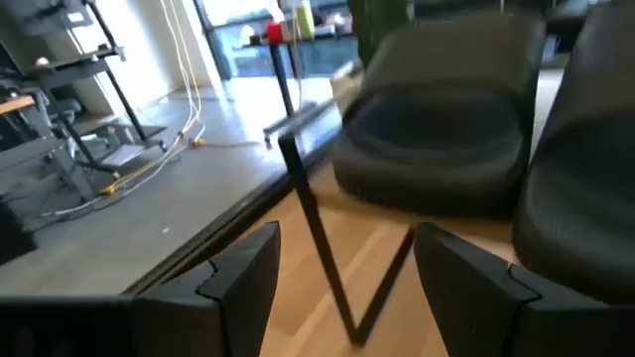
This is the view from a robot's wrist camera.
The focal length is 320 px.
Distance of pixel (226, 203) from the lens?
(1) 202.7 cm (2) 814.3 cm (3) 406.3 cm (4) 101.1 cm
1

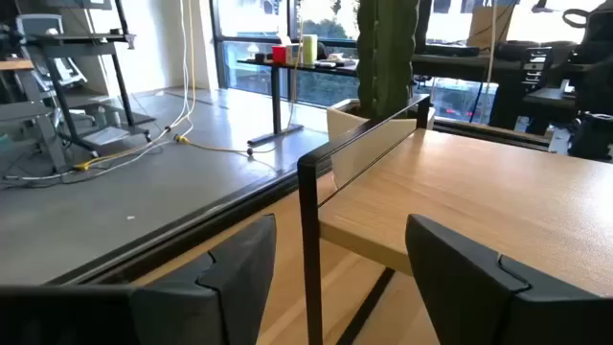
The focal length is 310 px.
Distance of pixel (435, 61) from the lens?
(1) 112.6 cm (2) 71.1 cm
1

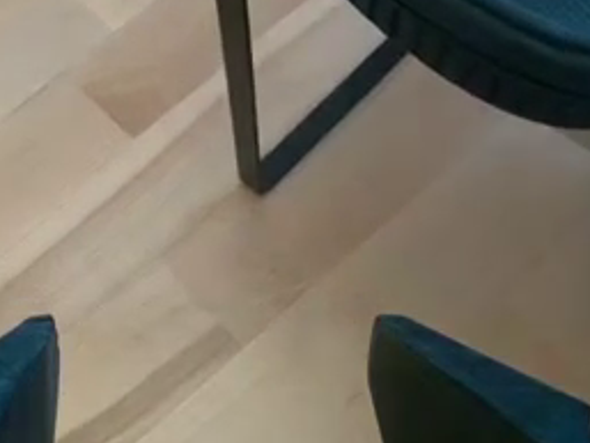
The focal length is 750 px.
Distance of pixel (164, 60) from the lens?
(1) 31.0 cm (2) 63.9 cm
1

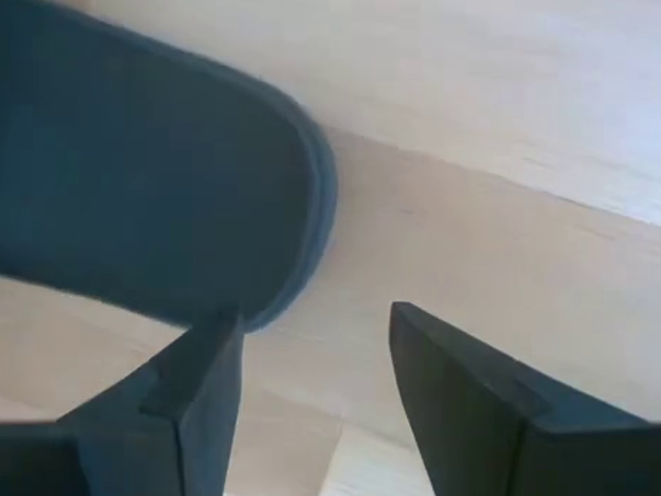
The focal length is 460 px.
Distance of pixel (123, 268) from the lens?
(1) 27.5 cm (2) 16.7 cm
2

